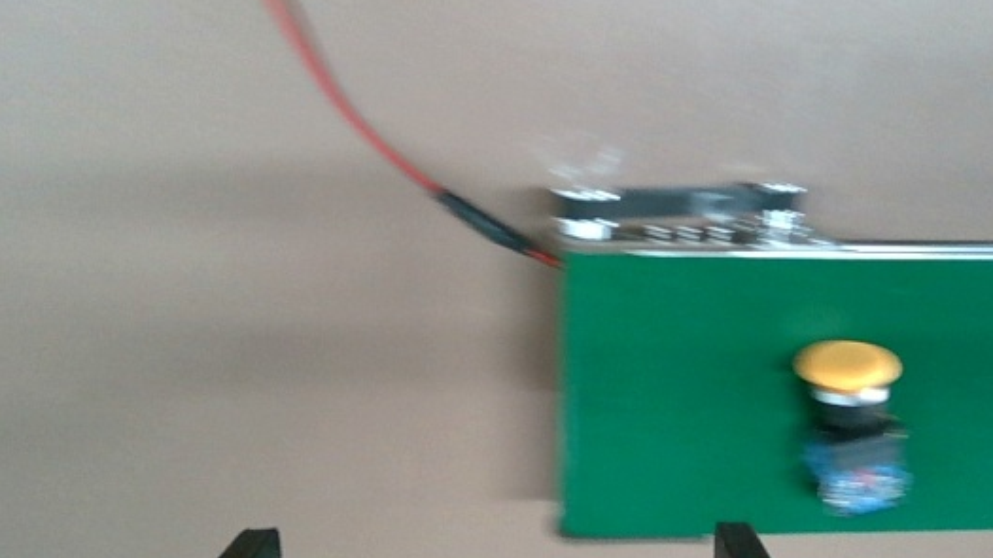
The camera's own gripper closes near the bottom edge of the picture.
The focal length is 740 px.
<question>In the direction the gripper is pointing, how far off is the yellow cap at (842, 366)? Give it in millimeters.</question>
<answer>approx. 180 mm</answer>
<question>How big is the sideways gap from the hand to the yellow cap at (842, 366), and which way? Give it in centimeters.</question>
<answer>right: 14.8 cm</answer>
